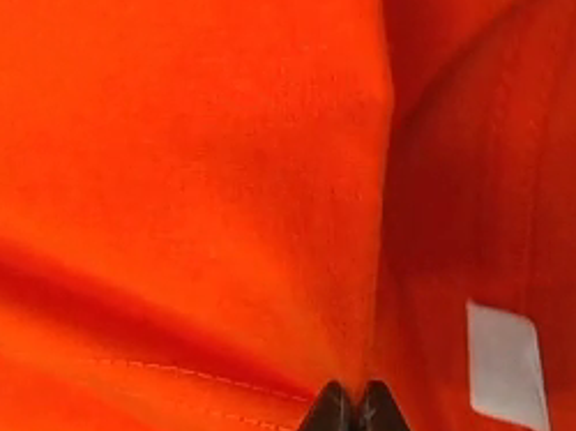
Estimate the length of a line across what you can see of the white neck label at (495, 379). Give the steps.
True span ≈ 1.6 cm
Endpoints: (468, 382), (542, 374)
Span in the image = √((542 − 468)² + (382 − 374)²) = 74 px
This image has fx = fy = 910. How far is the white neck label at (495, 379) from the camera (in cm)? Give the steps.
Depth = focal length × true span ÷ span in the image = 910 × 1.6 ÷ 74 = 19.7 cm
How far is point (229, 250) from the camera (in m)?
0.179
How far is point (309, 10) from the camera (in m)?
0.164
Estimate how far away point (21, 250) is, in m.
0.198
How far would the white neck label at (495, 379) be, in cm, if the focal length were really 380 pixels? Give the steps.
Depth = focal length × true span ÷ span in the image = 380 × 1.6 ÷ 74 = 8.2 cm
